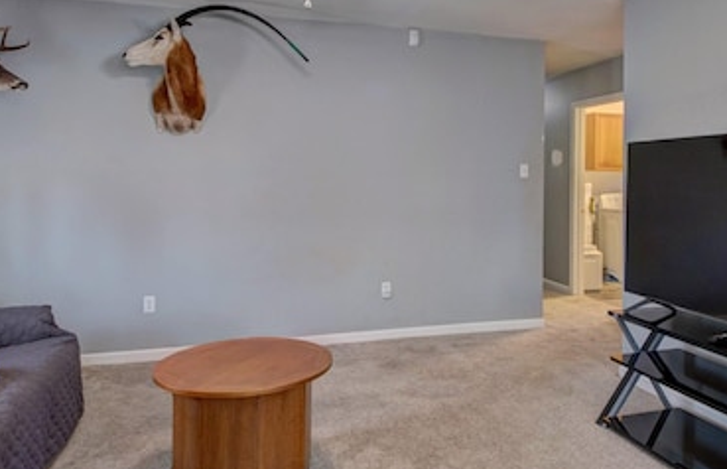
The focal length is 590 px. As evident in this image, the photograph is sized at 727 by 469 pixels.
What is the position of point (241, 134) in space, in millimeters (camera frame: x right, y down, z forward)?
(-865, -734, 4344)

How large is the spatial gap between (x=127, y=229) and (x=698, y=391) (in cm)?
361

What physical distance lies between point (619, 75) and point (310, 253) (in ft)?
10.8

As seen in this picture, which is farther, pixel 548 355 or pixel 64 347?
pixel 548 355

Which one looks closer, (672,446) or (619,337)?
(672,446)

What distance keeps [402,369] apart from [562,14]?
2.70 meters

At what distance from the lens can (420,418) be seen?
127 inches

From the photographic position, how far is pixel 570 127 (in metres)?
5.98

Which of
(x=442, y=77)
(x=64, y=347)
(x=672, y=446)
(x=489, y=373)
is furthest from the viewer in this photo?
(x=442, y=77)

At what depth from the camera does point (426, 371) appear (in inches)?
155

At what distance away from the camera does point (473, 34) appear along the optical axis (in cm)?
463

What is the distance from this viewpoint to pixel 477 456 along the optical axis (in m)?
2.78

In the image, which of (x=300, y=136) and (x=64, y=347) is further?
(x=300, y=136)

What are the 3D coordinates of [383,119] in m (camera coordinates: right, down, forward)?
(0.17, -0.91, 4.57)

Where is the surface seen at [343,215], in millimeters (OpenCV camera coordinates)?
(-132, -156, 4579)

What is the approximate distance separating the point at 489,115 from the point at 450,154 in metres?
0.48

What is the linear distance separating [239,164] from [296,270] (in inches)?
35.0

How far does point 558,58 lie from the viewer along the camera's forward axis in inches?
214

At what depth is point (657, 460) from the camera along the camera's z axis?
2.64 m

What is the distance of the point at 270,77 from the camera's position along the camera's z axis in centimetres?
435

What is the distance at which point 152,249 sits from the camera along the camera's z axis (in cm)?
431

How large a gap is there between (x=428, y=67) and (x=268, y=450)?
3.22 metres

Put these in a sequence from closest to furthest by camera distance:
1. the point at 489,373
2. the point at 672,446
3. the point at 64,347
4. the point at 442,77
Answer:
the point at 672,446 → the point at 64,347 → the point at 489,373 → the point at 442,77
